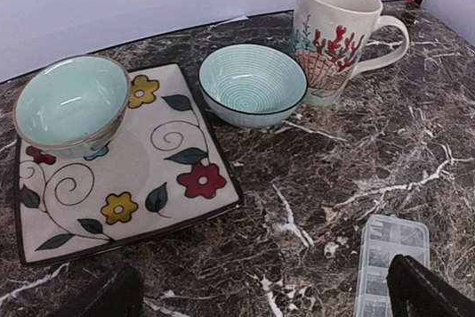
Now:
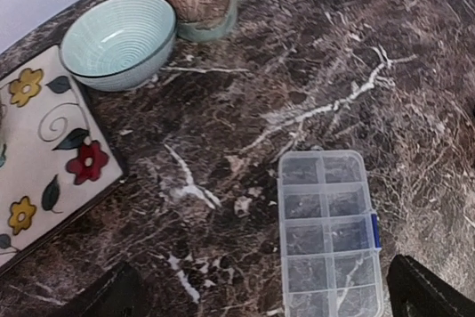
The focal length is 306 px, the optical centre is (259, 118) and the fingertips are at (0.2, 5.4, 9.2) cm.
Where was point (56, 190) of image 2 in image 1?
[164, 196]
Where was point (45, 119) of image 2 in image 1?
[159, 129]
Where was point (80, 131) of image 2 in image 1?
[198, 151]
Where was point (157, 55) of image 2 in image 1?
[289, 110]
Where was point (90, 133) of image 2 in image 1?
[208, 155]
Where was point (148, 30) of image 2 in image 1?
[273, 84]
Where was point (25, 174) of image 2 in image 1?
[129, 171]
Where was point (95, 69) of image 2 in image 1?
[219, 100]
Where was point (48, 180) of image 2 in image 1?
[156, 184]
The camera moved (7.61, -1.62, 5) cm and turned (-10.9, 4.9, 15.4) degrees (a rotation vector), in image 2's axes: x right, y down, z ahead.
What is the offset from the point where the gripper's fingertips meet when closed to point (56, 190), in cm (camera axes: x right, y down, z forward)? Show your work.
Same point in image 1: (164, 196)
Lens distortion: too large to triangulate
Depth ≈ 21.0 cm
Right of the camera ≈ -16.8 cm
Down from the camera ≈ 5.9 cm
Offset = (right, down, depth) - fingertips = (-16.8, 5.9, 21.0) - (0.2, 5.4, 9.2) = (-17.0, 0.5, 11.8) cm
If I closed now, would that point be between the fingertips? no
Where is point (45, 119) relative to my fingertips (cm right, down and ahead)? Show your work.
Same point in image 1: (159, 129)
Lens distortion: too large to triangulate
Depth ≈ 24.6 cm
Right of the camera ≈ -20.7 cm
Down from the camera ≈ 0.1 cm
Offset = (right, down, depth) - fingertips = (-20.7, 0.1, 24.6) - (0.2, 5.4, 9.2) = (-20.9, -5.3, 15.4) cm
If I closed now, would that point be between the fingertips? no
